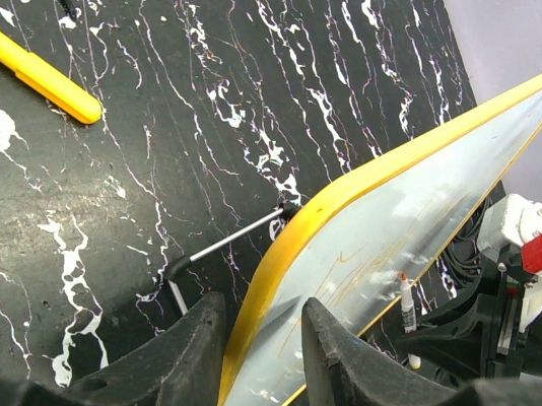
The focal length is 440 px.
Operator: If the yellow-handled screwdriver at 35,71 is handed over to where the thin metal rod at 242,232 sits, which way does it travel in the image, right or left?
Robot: Right
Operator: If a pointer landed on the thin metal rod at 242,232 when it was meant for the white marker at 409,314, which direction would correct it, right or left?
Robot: Right
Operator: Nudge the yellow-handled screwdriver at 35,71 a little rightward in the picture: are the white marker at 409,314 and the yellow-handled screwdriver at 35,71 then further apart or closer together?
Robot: Closer together
